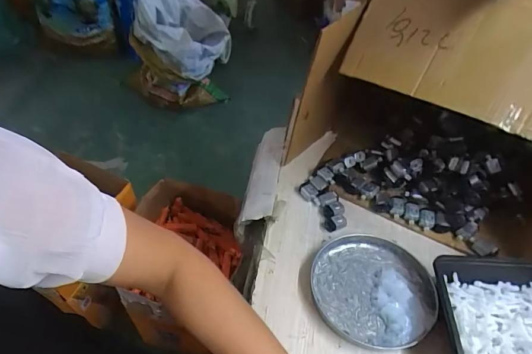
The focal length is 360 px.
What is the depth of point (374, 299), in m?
0.422
